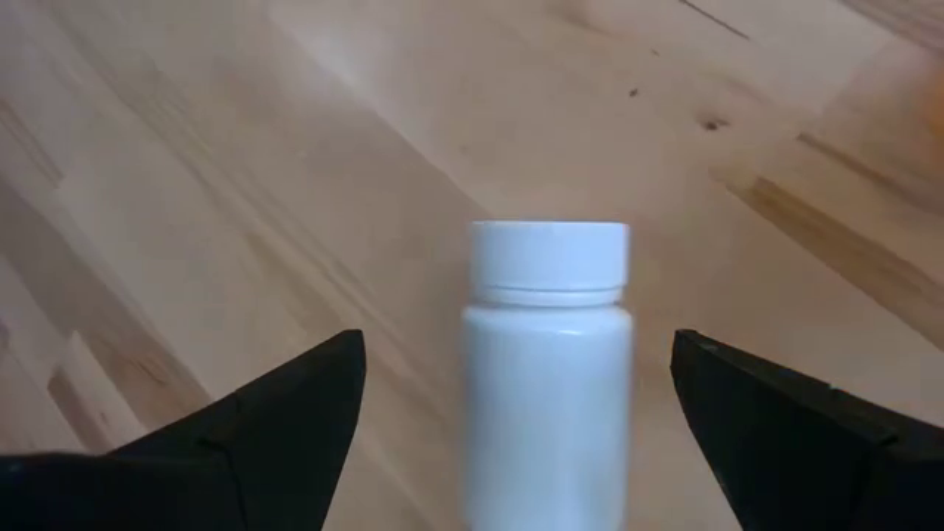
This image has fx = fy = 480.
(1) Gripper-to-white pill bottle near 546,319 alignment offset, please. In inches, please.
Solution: Right: 0.1 inches, up: 0.5 inches.
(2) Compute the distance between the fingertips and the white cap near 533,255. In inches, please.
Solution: 0.9 inches.
